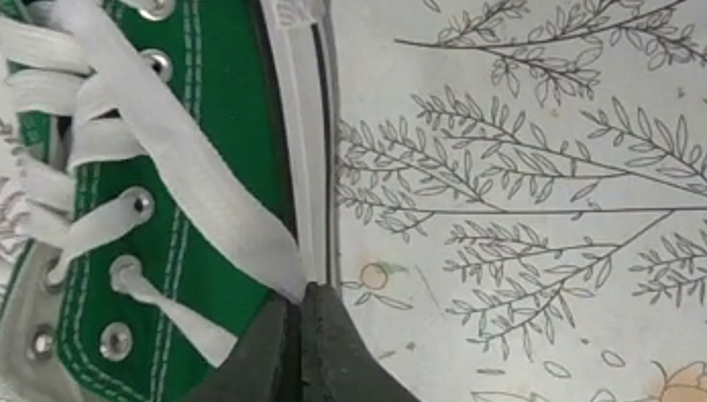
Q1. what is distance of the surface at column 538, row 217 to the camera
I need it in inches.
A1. Approximately 9.2 in.

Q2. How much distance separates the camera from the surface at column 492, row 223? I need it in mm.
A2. Approximately 240 mm.

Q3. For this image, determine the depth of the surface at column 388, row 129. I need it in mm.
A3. Approximately 244 mm.

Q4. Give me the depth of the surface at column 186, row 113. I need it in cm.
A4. Approximately 20.4 cm.

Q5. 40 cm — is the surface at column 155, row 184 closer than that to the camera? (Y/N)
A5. Y.

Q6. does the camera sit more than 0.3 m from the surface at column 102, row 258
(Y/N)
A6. N.

